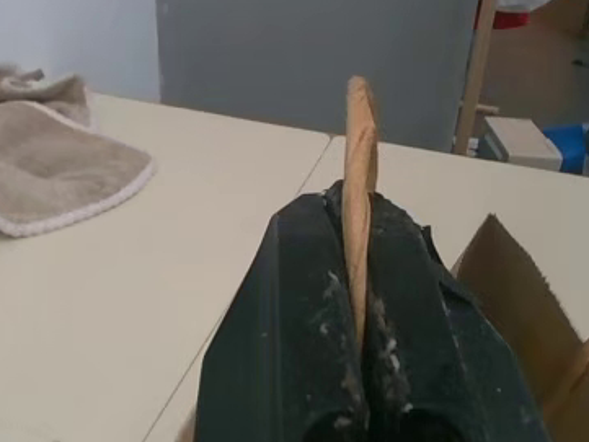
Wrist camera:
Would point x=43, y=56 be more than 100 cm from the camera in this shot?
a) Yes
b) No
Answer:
b) No
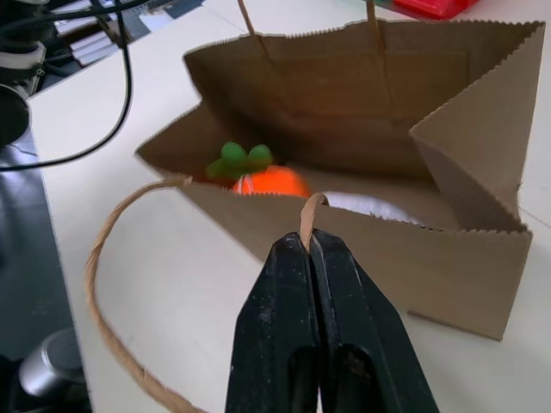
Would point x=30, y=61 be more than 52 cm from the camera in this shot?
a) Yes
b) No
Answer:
b) No
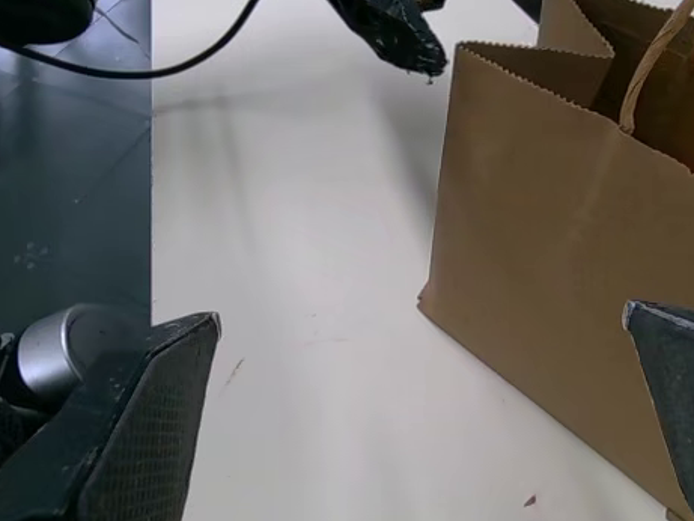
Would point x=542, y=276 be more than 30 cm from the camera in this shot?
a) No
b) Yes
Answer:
a) No
